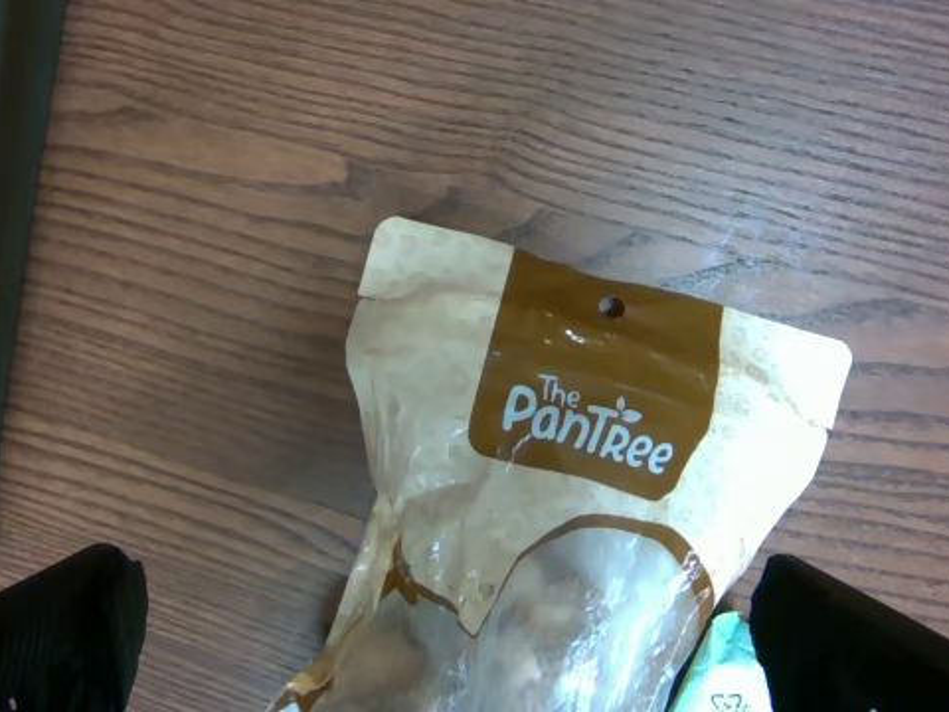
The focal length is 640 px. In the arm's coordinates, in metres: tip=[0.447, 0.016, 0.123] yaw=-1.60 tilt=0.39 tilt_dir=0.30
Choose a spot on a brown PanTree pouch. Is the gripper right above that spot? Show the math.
Brown PanTree pouch: at (600, 414)
Spot straight below the gripper: (479, 450)
Offset right in the image ≈ 0.034 m
Offset up in the image ≈ 0.010 m
Image right, in the arm's axes = (cos(yaw), sin(yaw)) = (cos(-1.60), sin(-1.60)) = (-0.029, -1.000)
Image up, in the arm's axes = (-sin(yaw), cos(yaw)) = (1.000, -0.029)
Move = offset right × image right + offset up × image up = 0.034 × (-0.029, -1.000) + 0.010 × (1.000, -0.029) = (0.009, -0.034) m
Target = tip + move = (0.447, 0.016) + (0.009, -0.034) = (0.456, -0.018) m
Length of the move = √(0.009² + (-0.034)²) = 0.035 m
Lined up (within 0.02 m)? 0.035 ≥ 0.02, so no
